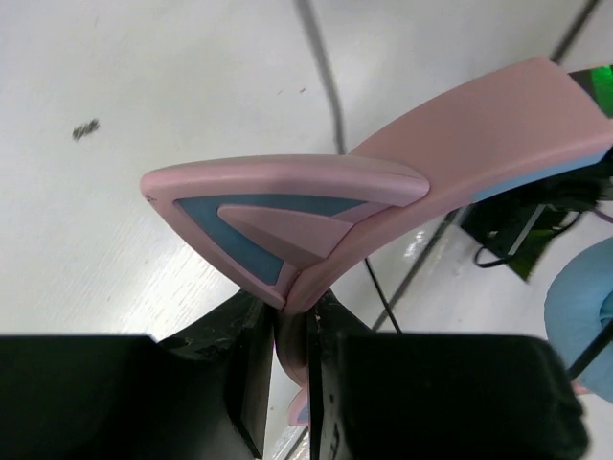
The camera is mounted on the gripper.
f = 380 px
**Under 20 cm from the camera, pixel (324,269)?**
yes

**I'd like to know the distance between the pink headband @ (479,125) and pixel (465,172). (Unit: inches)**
I get 0.5 in.

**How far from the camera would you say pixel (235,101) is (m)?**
Its depth is about 0.419 m.

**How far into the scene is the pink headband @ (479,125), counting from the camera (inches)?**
It's about 3.0 in away.

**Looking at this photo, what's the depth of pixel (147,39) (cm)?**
40.5 cm or so.

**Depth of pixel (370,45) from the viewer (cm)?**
Approximately 44.2 cm.

